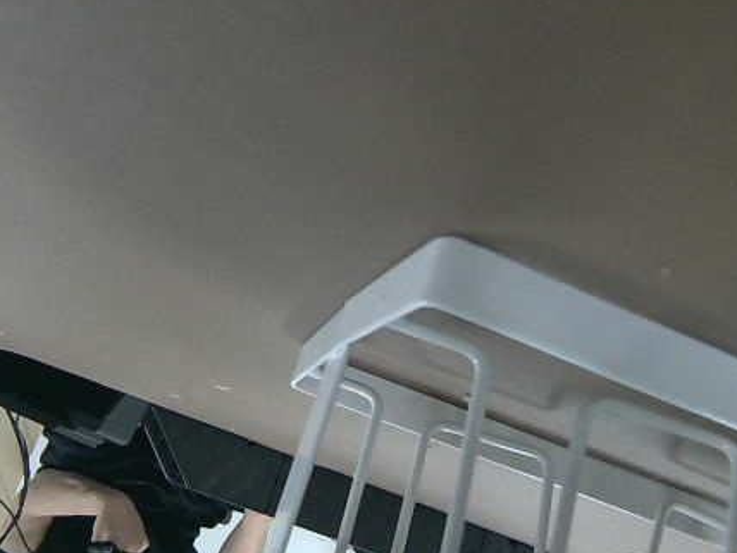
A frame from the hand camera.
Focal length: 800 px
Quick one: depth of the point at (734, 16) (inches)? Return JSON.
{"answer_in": 3.3}

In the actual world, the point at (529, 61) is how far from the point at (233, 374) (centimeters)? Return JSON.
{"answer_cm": 27.9}

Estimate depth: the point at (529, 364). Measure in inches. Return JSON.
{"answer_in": 8.3}

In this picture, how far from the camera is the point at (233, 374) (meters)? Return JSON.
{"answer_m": 0.357}

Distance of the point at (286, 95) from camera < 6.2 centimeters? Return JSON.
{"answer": false}

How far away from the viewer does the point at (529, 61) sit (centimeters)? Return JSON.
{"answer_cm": 9.9}

